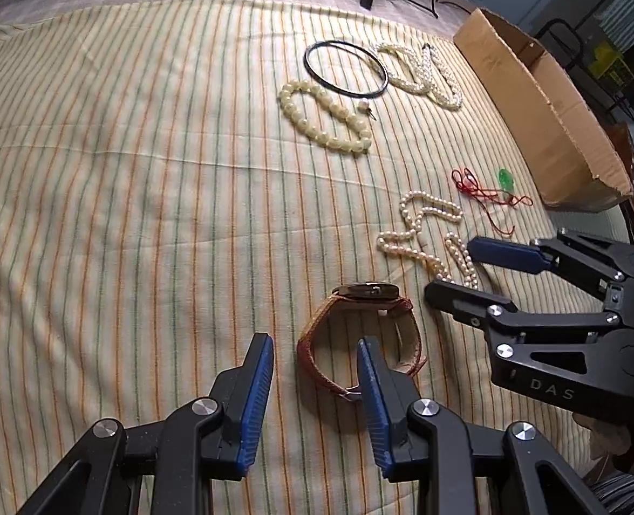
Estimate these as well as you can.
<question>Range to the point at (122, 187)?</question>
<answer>Around 5.9 in.</answer>
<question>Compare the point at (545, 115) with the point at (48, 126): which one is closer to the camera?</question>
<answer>The point at (48, 126).</answer>
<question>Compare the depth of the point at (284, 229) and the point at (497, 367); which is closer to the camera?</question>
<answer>The point at (497, 367).</answer>
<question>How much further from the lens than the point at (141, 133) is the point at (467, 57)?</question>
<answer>Around 6.1 in.</answer>
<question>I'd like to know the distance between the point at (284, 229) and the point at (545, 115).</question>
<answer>Around 10.4 in.</answer>
